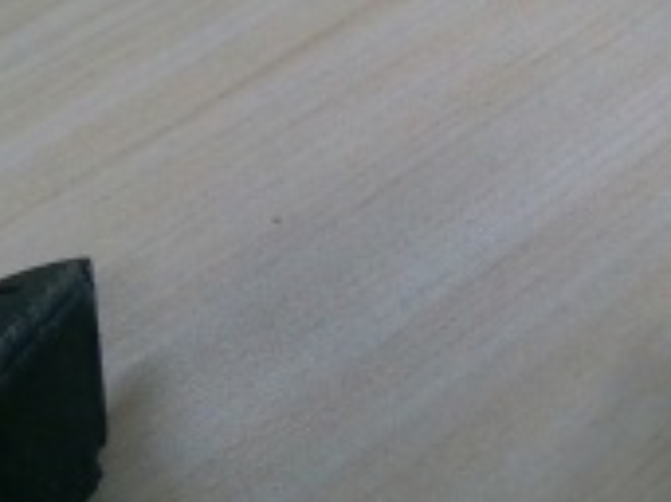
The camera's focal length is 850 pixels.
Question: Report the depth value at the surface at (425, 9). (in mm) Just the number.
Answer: 137

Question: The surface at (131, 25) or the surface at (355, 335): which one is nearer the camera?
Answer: surface at (355, 335)

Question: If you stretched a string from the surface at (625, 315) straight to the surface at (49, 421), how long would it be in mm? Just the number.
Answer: 73

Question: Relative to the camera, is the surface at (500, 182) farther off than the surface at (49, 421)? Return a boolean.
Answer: true

